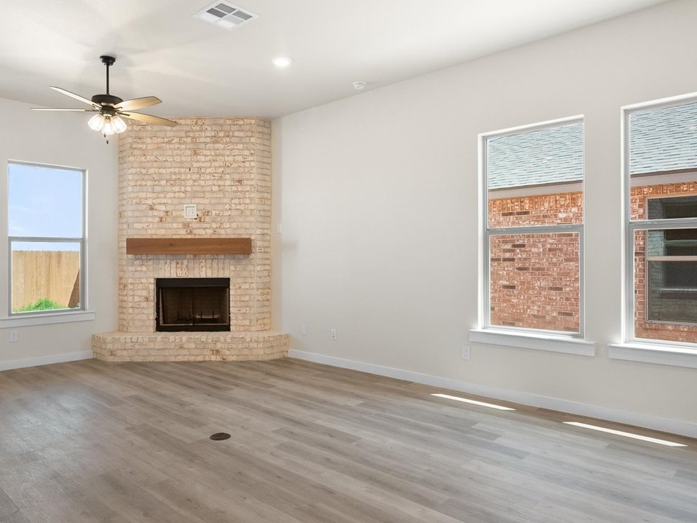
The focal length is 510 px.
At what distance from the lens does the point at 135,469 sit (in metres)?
2.92

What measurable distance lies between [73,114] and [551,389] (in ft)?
20.0

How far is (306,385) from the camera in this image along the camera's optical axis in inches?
196

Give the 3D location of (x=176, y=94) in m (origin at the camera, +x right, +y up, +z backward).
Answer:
(-1.89, 1.83, -5.45)

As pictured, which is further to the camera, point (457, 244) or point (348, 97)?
point (348, 97)

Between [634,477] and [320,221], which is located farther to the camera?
[320,221]

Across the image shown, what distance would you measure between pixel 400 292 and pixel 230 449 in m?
2.62

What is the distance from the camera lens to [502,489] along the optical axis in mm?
2780

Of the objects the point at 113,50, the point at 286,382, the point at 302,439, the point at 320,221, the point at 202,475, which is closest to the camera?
the point at 202,475

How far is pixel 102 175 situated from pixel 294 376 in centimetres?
364

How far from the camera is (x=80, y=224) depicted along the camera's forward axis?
624 centimetres

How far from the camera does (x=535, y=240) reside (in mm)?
4533

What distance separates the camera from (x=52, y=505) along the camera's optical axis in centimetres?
247

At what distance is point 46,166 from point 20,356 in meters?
2.28

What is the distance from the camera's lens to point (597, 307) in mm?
4082

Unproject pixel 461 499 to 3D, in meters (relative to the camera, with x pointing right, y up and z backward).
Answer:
(0.57, -1.23, -2.65)

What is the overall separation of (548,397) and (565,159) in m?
1.98

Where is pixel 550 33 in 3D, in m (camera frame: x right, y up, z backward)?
(1.62, 1.84, -4.23)

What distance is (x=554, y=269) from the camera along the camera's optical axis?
14.5 ft

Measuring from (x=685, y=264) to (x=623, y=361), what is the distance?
83 centimetres

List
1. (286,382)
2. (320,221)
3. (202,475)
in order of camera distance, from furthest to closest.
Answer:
(320,221) → (286,382) → (202,475)

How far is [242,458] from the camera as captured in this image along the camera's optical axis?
3125 mm

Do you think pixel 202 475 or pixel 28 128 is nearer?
pixel 202 475
